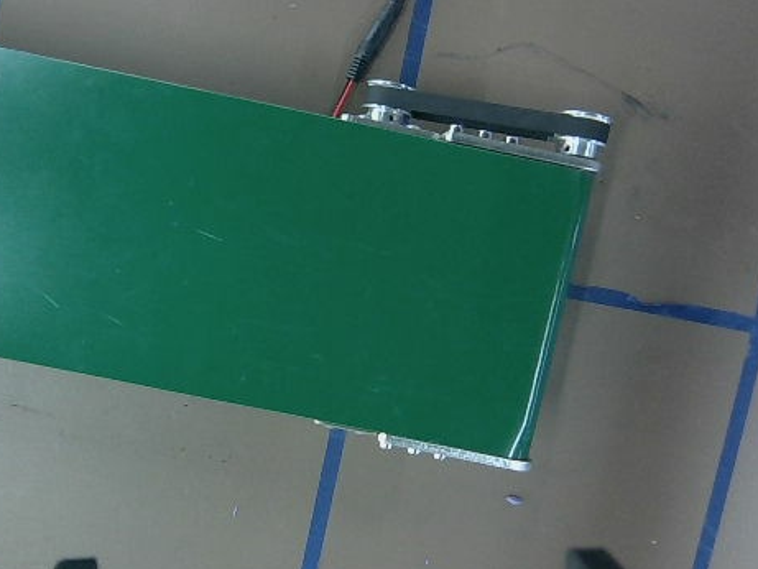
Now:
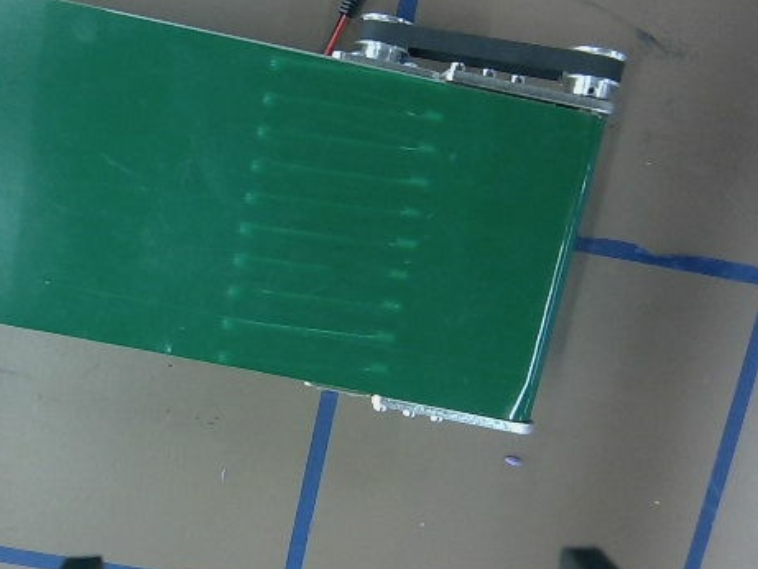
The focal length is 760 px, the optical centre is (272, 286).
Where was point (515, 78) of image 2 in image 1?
[509, 138]
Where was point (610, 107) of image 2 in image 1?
[597, 166]
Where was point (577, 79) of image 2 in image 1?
[567, 140]
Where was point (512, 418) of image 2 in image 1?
[511, 456]
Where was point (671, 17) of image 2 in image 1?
[654, 82]
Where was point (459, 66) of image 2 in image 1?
[457, 128]
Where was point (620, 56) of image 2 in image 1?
[606, 119]
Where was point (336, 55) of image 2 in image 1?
[344, 117]
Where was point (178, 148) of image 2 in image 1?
[198, 202]
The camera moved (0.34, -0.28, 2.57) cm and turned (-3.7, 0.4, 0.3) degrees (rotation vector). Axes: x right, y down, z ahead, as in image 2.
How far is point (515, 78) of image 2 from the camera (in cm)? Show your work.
In image 1: (509, 138)
Lens distortion: small
With the camera's turn undone = (509, 138) rotated by (3.7, -0.4, -0.3) degrees = (506, 85)
Parallax in x = 506 - 515 = -9 px, too small to triangulate
Depth ≈ 35.0 cm
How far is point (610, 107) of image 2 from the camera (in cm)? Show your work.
In image 1: (597, 166)
Lens distortion: small
With the camera's turn undone = (597, 166) rotated by (3.7, -0.4, -0.3) degrees = (594, 114)
Parallax in x = 594 - 610 = -16 px
Pixels from centre = 594 - 272 = 322 px
Depth = (focal length * move right - pixels from centre * move ahead) / parallax = (760 * 0.34 - 322 * 2.57) / (-16) = (258.4 - 827.54) / (-16) = -569.14 / (-16) = 35.6 cm
